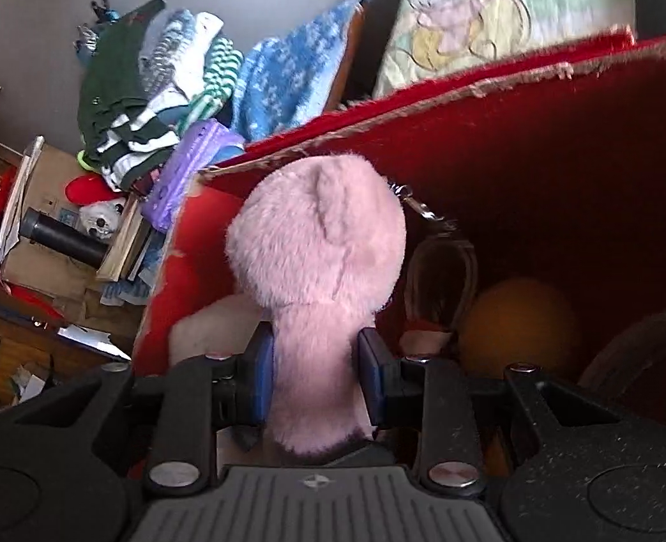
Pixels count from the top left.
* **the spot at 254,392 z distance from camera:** 3.9 inches
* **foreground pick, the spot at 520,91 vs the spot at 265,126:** the spot at 520,91
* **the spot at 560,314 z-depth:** 7.0 inches
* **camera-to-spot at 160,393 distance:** 3.3 inches
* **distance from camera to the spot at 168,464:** 2.4 inches
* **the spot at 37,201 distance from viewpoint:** 41.3 inches
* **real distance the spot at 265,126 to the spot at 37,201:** 32.5 inches
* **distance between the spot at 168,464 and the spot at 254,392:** 1.6 inches
